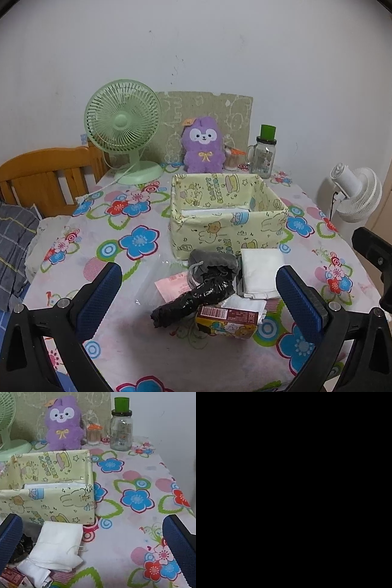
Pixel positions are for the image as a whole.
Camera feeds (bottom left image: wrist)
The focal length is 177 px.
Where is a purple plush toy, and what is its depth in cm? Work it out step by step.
Pixel: (64, 426)
Endpoints: (46, 423), (81, 422)
Size in the image = √((81 - 46)² + (423 - 422)²) = 35 px
Actual size ≈ 13.2 cm
Depth = focal length · actual size / size in the image = 177 · 13.2 / 35 = 66.8 cm
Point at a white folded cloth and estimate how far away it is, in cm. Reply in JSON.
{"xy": [58, 546], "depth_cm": 24.3}
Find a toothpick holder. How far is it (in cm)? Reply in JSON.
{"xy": [93, 433], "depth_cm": 66.1}
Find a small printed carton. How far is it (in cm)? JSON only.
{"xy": [16, 580], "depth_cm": 18.6}
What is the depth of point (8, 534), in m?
0.088
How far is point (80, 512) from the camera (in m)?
0.315
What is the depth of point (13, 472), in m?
0.398
